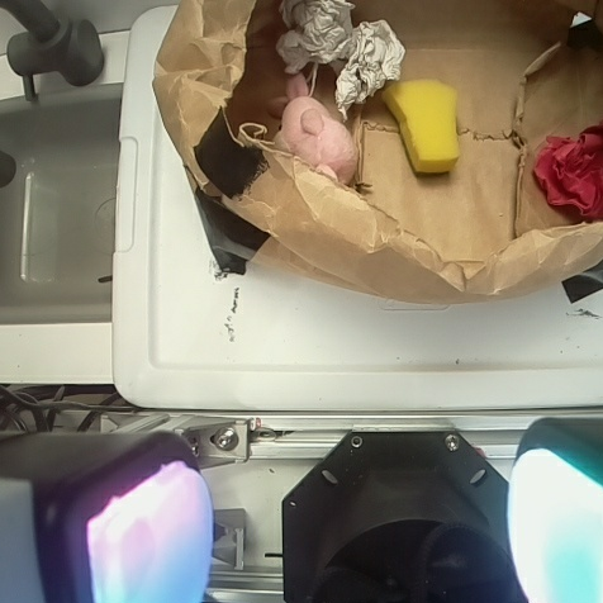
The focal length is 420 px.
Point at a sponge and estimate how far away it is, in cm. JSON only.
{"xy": [426, 124], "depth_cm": 24.3}
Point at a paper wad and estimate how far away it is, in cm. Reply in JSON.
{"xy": [340, 44], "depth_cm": 23.2}
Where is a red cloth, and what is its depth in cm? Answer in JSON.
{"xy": [583, 170], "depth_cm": 24.0}
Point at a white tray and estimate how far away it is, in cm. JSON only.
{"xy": [402, 342], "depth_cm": 26.9}
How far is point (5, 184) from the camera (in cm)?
25.4
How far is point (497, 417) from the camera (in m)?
0.26
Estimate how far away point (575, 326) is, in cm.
26.9
